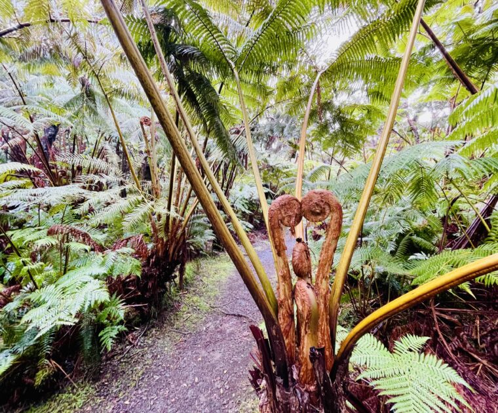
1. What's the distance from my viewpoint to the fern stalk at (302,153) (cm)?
about 77 cm
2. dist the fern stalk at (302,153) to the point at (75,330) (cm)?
about 107 cm
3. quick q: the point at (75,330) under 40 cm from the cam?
nope
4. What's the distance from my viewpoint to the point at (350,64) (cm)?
about 87 cm
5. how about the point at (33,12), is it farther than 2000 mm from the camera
nope
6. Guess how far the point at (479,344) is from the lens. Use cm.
about 70 cm
